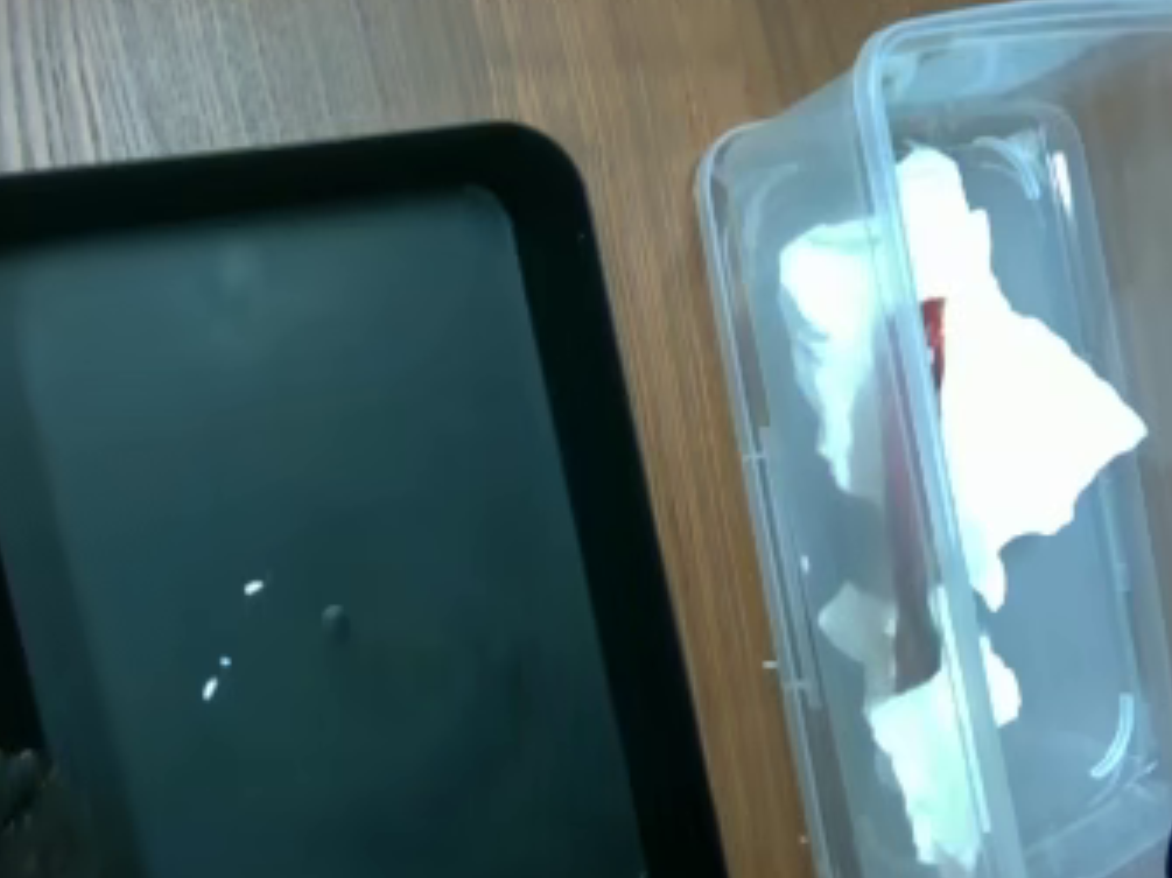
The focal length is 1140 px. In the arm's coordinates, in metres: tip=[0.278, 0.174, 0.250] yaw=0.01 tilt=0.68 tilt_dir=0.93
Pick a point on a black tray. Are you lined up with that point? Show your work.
Black tray: at (260, 369)
Where the gripper would land, going straight down: (224, 580)
Gap right in the image ≈ 0.008 m
Gap up in the image ≈ 0.063 m
Image right, in the arm's axes = (cos(yaw), sin(yaw)) = (cos(0.01), sin(0.01)) = (1.000, 0.010)
Image up, in the arm's axes = (-sin(yaw), cos(yaw)) = (-0.010, 1.000)
Move = gap right × image right + gap up × image up = 0.008 × (1.000, 0.010) + 0.063 × (-0.010, 1.000) = (0.007, 0.063) m
Target = tip + move = (0.278, 0.174) + (0.007, 0.063) = (0.285, 0.237) m
Distance to move = √(0.007² + 0.063²) = 0.063 m
Lined up (within 0.02 m)? 0.063 ≥ 0.02, so no
